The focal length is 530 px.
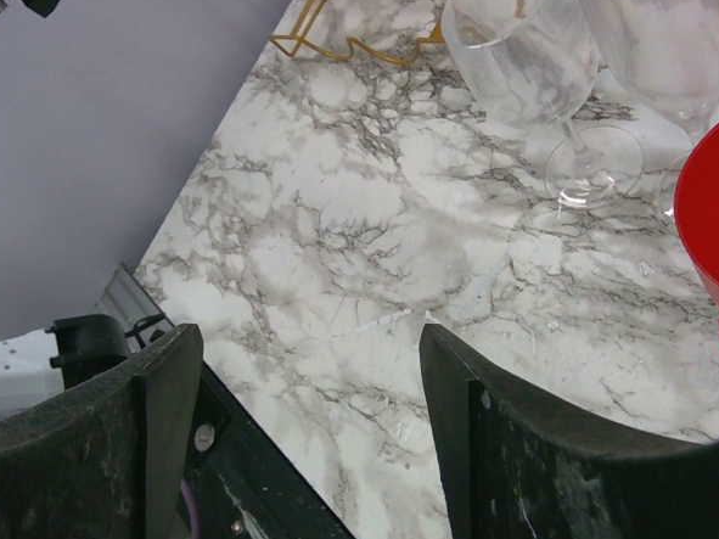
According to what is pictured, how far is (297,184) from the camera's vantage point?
60.4cm

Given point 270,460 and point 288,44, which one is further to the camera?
point 288,44

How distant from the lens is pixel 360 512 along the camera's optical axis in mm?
411

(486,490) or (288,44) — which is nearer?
(486,490)

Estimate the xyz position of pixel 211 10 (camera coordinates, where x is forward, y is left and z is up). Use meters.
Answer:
(0.740, 0.213, 0.371)

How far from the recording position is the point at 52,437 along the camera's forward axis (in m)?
0.071

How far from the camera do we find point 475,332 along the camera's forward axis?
0.407m

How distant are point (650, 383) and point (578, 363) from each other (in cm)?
4.3

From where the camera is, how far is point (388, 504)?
400 mm

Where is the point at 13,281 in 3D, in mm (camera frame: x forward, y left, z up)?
(706, 482, -17)

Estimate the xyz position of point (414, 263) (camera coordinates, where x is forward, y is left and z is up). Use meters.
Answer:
(0.465, -0.047, 0.005)

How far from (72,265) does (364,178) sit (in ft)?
1.581

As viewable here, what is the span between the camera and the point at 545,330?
37.6cm

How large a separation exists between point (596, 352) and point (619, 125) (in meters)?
0.170

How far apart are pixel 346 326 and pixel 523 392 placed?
1.296 feet

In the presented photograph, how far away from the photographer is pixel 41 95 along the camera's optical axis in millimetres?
646

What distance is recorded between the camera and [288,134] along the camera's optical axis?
0.648 meters

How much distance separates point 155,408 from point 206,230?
607mm

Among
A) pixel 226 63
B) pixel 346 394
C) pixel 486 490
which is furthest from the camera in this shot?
pixel 226 63

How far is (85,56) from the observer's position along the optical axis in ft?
2.168

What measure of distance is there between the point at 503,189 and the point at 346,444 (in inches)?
9.76

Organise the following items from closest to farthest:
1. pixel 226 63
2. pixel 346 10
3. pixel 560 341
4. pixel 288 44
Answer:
pixel 560 341
pixel 346 10
pixel 288 44
pixel 226 63
